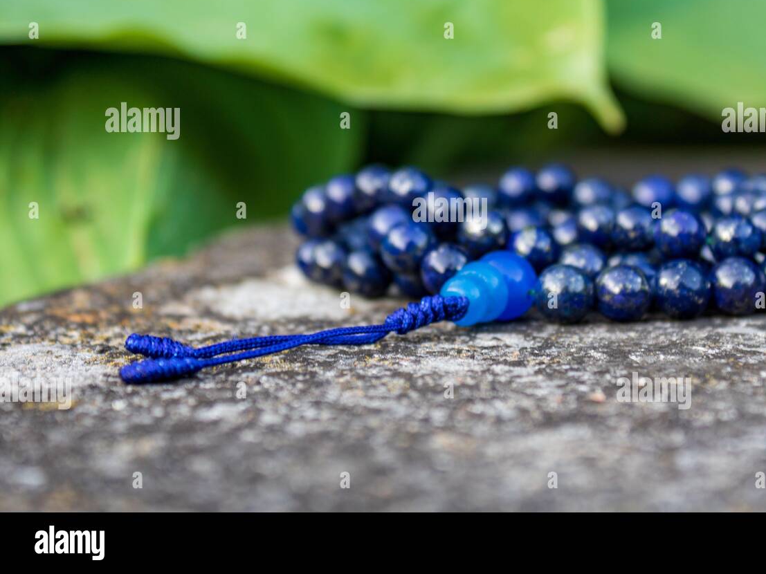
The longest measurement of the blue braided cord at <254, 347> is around 0.049 m.
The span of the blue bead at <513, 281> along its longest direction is 0.010 m.
